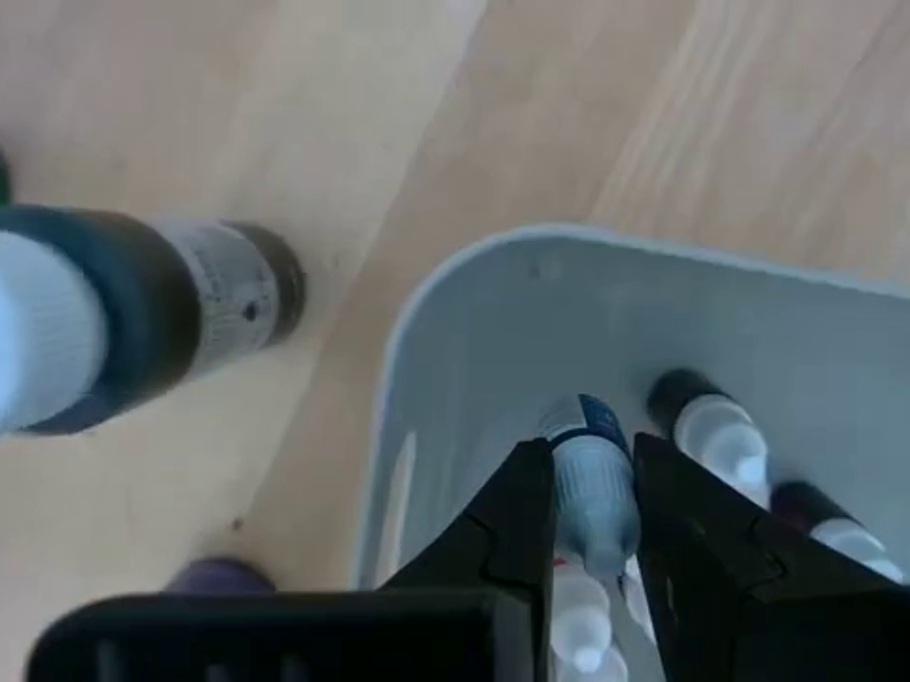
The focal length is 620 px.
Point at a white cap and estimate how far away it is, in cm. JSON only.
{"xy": [6, 290], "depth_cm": 7.4}
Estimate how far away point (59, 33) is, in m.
0.156
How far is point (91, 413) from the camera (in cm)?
9.0
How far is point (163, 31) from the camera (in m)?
0.157
